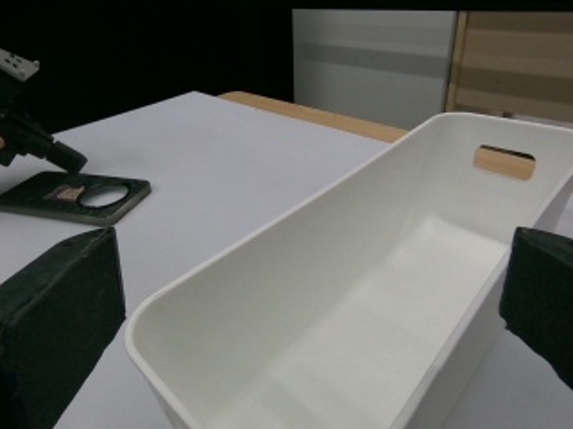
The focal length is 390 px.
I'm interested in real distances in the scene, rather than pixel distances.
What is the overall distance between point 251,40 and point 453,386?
1534 millimetres

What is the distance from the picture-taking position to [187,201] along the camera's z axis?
40.2 centimetres

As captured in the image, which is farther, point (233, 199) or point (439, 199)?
point (233, 199)

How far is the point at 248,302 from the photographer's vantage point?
7.51 inches

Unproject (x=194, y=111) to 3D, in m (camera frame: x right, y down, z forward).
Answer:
(-0.159, -0.177, 0.664)

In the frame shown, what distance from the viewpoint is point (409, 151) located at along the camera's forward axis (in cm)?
26.9

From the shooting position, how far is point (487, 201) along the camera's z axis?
30.0 centimetres

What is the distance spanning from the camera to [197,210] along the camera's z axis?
1.267ft

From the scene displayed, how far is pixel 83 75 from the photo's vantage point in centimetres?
105.9

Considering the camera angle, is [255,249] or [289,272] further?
[289,272]

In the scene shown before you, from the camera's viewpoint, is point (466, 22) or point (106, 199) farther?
point (466, 22)

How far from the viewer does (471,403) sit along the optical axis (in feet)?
0.661

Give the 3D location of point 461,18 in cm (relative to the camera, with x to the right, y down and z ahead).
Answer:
(59.5, -67.0, 133.7)

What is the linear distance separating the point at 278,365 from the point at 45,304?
0.180 m

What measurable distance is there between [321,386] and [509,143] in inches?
8.10

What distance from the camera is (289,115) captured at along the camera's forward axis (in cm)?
65.3

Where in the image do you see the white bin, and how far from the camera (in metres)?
[362, 295], 0.266 metres
